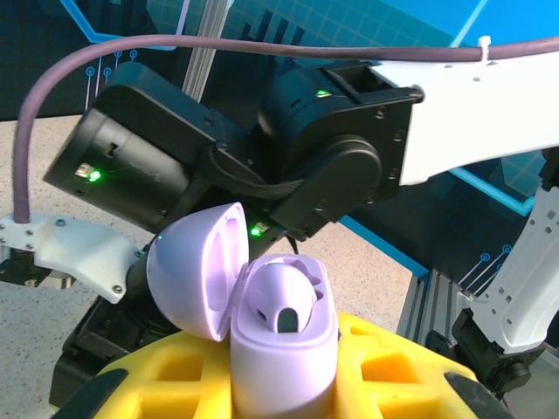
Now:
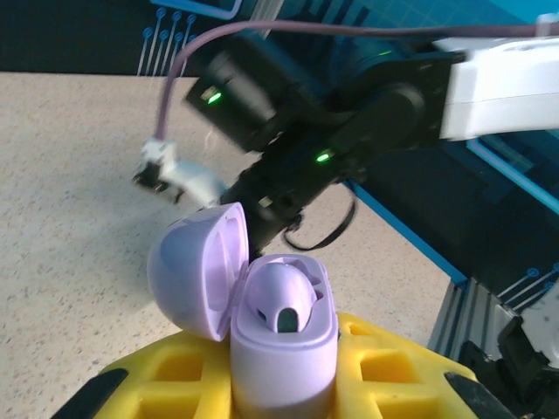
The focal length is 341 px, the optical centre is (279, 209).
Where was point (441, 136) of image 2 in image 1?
moved
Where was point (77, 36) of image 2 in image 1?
[16, 82]
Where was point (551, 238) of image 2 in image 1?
[496, 223]
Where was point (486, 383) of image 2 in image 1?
hidden
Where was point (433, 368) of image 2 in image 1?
on the gripper
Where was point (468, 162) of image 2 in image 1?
hidden
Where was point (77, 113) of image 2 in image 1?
hidden
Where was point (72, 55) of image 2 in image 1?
[12, 101]
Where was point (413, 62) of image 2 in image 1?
moved
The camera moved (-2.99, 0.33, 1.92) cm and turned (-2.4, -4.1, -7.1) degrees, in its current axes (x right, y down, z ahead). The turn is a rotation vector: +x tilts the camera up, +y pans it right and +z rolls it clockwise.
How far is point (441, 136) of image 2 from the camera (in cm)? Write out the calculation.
Match in image 1: it moved, so can't triangulate
Depth ≈ 21.9 cm
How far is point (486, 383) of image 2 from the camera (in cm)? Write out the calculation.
Match in image 1: hidden, so can't triangulate
Depth ≈ 42.0 cm
